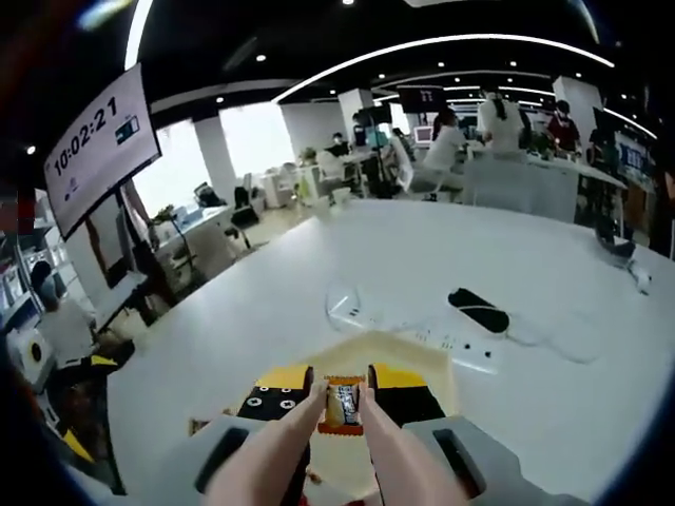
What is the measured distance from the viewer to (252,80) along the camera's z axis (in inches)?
113.23

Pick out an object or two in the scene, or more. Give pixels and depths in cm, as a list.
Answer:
- small wrapped candy (342,405): 9.3 cm
- smooth white table (422,264): 46.3 cm
- container (422,355): 25.1 cm

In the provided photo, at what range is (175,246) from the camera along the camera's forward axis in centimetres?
162.6

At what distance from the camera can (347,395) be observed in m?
0.098

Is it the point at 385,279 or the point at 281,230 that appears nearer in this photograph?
the point at 385,279

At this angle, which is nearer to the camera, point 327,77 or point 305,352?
point 305,352

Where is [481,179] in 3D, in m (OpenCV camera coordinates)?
(0.516, -0.302, 0.668)

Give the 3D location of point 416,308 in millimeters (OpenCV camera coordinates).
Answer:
(126, 80, 358)

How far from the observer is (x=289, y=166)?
13.695 ft

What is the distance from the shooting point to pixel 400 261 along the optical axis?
49.2cm

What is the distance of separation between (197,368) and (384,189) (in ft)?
12.335

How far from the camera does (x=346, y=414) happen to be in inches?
3.44

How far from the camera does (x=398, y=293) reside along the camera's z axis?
0.401 metres

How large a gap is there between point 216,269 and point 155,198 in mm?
2619

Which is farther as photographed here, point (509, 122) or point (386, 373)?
point (509, 122)

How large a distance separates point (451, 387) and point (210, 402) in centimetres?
34.8

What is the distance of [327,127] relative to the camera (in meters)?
5.690

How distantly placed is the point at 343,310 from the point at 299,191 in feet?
13.304
